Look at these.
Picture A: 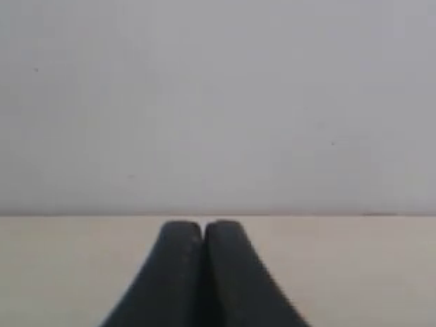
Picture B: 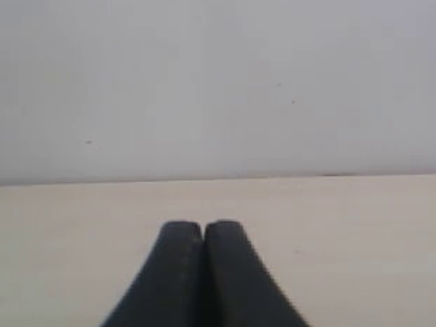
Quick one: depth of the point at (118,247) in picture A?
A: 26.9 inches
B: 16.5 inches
A: 26.9 inches
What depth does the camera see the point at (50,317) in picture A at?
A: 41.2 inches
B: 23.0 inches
B: 23.0 inches
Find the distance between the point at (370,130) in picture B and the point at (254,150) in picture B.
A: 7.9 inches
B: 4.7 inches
B: 4.7 inches
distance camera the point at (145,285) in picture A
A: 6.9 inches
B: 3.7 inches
B: 3.7 inches
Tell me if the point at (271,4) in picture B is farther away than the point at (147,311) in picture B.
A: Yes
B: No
A: Yes
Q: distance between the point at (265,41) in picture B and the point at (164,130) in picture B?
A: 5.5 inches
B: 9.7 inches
A: 5.5 inches
